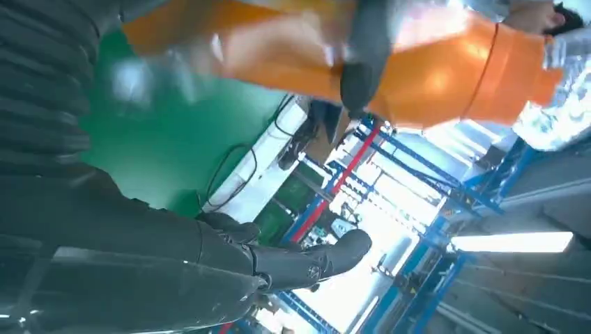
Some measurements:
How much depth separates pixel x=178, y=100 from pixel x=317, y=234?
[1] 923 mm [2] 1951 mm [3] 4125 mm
[3]
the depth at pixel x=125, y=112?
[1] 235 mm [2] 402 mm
[2]
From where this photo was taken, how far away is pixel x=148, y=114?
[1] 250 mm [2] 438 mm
[2]
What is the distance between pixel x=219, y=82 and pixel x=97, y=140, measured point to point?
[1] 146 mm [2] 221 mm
[2]
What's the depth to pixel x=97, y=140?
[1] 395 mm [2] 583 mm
[1]
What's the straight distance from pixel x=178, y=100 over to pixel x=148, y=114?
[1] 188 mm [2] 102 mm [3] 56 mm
[3]
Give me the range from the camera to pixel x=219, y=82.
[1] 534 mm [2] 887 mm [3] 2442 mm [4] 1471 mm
[1]
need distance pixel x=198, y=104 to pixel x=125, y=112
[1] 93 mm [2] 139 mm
[2]
